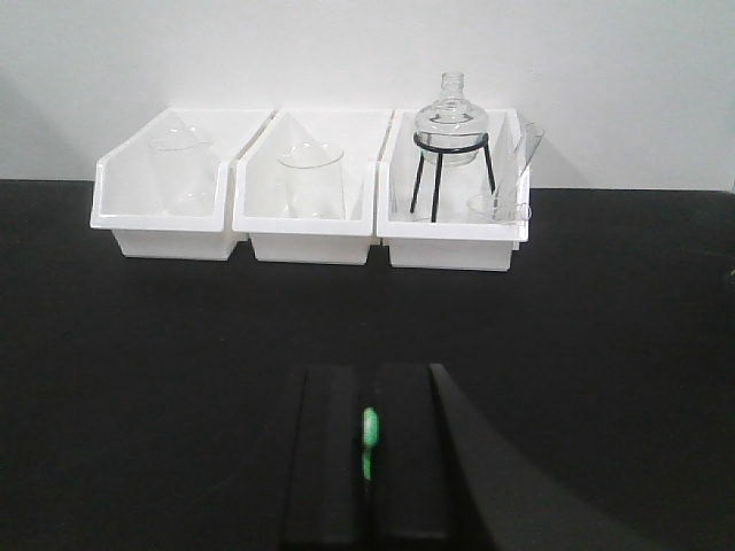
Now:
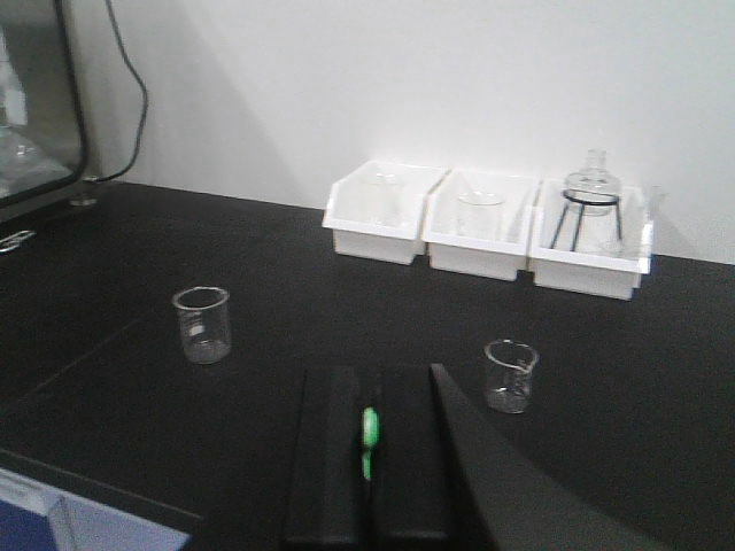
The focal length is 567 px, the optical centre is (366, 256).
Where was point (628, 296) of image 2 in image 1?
[508, 266]
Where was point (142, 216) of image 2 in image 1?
out of view
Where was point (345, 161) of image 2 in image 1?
[133, 113]
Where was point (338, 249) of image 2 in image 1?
[125, 251]
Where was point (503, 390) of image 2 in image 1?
hidden
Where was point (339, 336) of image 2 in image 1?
[97, 423]
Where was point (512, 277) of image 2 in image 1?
[362, 259]
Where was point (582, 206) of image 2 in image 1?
[441, 155]
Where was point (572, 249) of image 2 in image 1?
[432, 217]
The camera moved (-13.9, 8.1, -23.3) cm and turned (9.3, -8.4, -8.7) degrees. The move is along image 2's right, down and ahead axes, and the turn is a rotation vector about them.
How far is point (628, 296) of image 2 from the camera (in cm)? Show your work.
Same point in image 1: (508, 266)
Lens distortion: small
Without the rotation = (508, 266) rotated by (-9.3, 8.4, 8.7) degrees = (593, 392)
Disparity in y = 392 − 296 = 96 px
Pixels from centre = 392 − 256 = 136 px
Depth = (focal length × move down − pixels from centre × move ahead) / disparity = (567 × 8.1 − 136 × (-23.3)) / 96 = (4592.7 − (-3168.8)) / 96 = 7761.5 / 96 = 80.8 cm
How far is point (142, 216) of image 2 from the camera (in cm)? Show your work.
Same point in image 1: out of view, so can't triangulate
Estimated depth ≈ 108.4 cm
